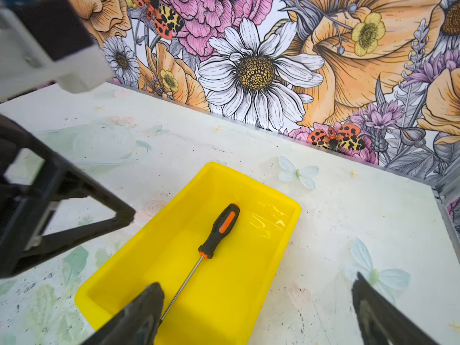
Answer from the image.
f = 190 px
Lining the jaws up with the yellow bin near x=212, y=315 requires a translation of 60mm left and 184mm down.
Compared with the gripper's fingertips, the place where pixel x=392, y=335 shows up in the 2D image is lower.
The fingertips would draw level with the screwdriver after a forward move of 193mm.
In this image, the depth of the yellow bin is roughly 263mm.
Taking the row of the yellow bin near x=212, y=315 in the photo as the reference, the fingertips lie above it.
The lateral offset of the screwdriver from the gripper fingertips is 57mm left.
